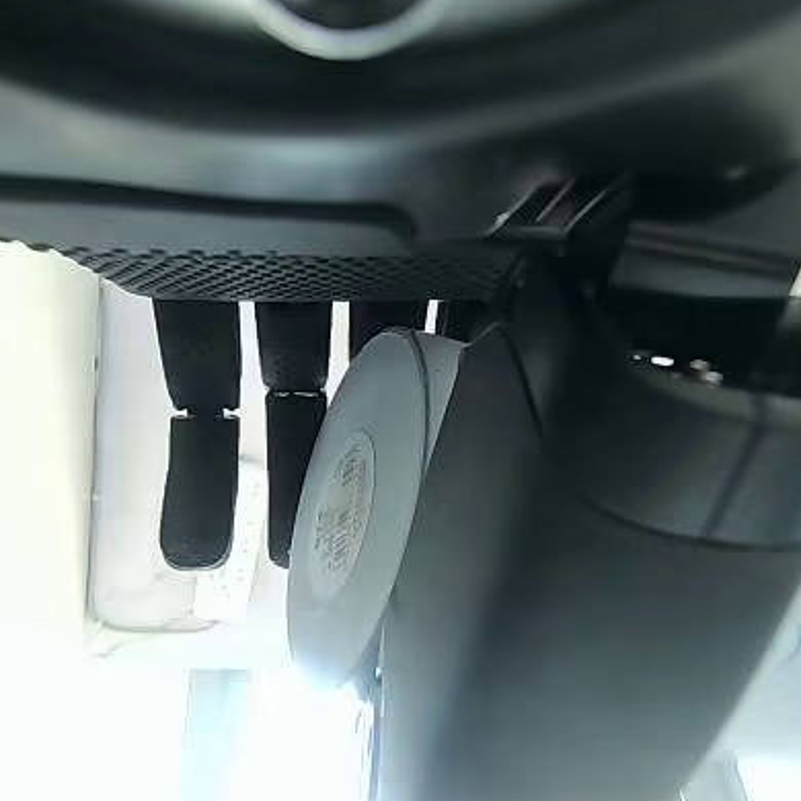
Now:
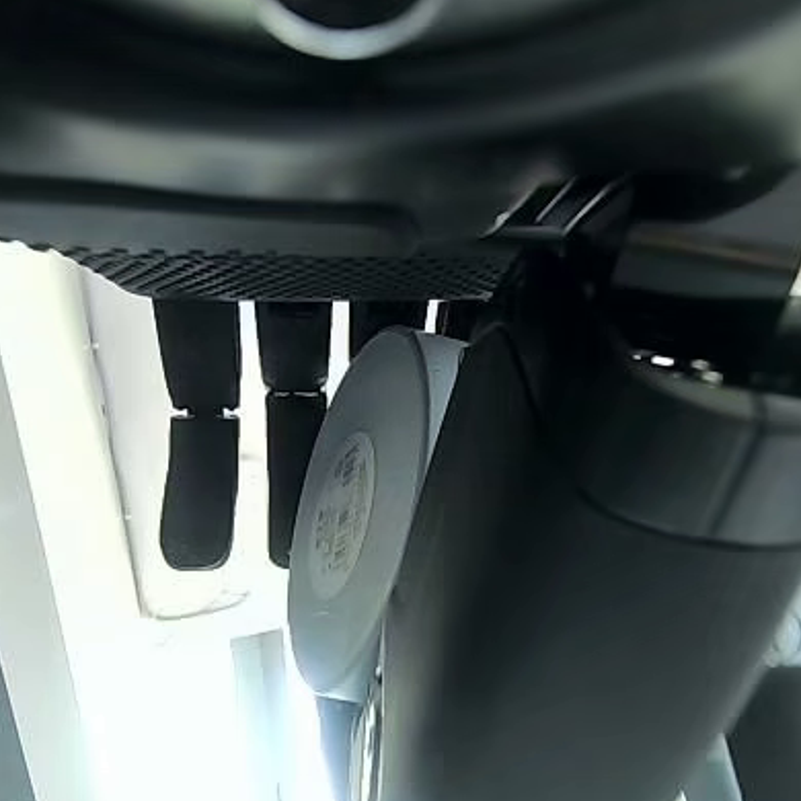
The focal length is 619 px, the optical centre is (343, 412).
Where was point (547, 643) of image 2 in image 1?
on the gripper
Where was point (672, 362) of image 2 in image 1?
on the gripper
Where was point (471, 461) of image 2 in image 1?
on the gripper
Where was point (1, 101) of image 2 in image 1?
on the gripper
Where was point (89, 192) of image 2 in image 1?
on the gripper
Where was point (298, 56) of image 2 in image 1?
on the gripper
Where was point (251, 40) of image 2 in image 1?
on the gripper
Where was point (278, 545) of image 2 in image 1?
on the gripper
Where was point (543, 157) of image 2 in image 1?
on the gripper
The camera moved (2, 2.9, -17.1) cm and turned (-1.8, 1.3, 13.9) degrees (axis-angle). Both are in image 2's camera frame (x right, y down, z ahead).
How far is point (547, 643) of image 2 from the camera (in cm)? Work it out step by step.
Same point in image 1: it moves with the camera, so can't triangulate
Depth ≈ 6.6 cm
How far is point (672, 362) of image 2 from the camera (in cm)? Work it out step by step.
Same point in image 1: it moves with the camera, so can't triangulate
Depth ≈ 5.5 cm
